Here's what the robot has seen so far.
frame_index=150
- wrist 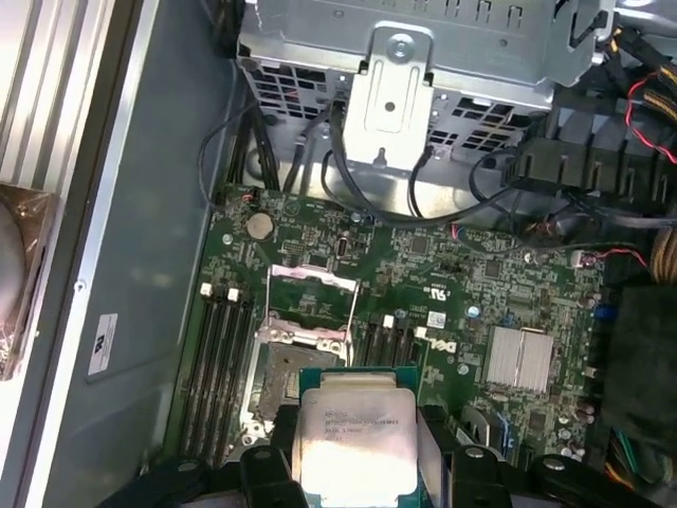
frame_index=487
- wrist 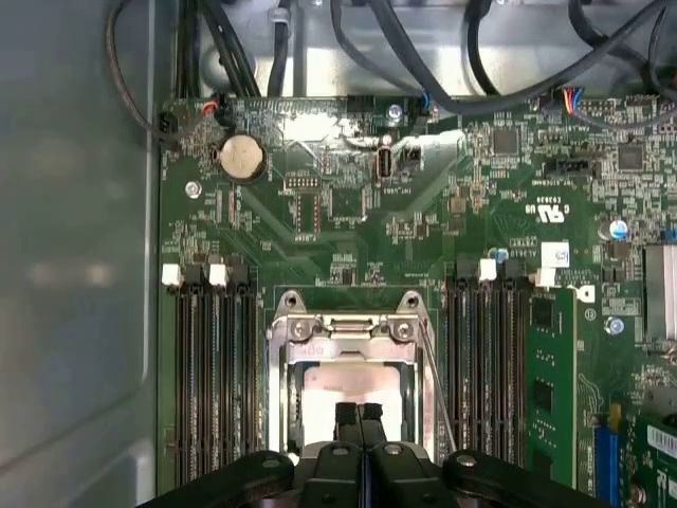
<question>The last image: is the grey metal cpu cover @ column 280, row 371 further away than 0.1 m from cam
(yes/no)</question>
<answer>Yes</answer>
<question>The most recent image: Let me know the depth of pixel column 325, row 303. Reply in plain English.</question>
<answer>Roughly 0.194 m.</answer>
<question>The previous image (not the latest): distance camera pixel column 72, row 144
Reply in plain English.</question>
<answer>Pixel column 72, row 144 sits about 0.357 m away.</answer>
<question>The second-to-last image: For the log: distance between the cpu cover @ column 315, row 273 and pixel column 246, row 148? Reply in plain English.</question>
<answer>Somewhere around 0.119 m.</answer>
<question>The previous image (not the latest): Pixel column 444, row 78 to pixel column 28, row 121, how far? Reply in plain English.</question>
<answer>0.350 m</answer>
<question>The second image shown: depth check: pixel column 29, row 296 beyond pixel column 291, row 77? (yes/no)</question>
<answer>No</answer>
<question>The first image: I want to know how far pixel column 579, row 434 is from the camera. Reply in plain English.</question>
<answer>Maybe 0.310 m.</answer>
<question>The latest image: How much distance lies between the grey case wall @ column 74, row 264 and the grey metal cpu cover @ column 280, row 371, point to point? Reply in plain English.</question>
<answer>approx 0.095 m</answer>
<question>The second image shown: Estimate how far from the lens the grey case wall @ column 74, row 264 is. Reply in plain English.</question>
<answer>Looks like 0.140 m.</answer>
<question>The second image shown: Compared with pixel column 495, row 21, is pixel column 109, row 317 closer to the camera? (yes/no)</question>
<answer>Yes</answer>
